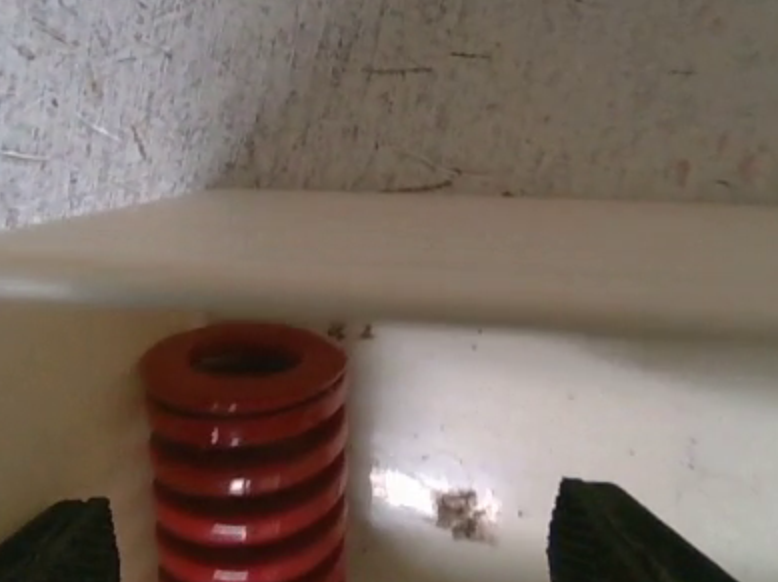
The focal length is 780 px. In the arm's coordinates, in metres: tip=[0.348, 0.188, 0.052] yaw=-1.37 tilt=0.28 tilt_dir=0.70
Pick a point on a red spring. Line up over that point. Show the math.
Red spring: at (245, 395)
Going straight down, the gripper lands at: (333, 475)
Gap right in the image: about -0.011 m
Gap up in the image: about 0.012 m
Image right, in the arm's axes = (cos(yaw), sin(yaw)) = (cos(-1.37), sin(-1.37)) = (0.199, -0.980)
Image up, in the arm's axes = (-sin(yaw), cos(yaw)) = (0.980, 0.199)
Move = gap right * image right + gap up * image up = -0.011 * (0.199, -0.980) + 0.012 * (0.980, 0.199) = (0.010, 0.013) m
New position = tip + move = (0.348, 0.188) + (0.010, 0.013) = (0.358, 0.201) m
Length of the move = sqrt(0.010^2 + 0.013^2) = 0.016 m
Lined up before moving (within 0.02 m)? 0.016 < 0.02, so yes
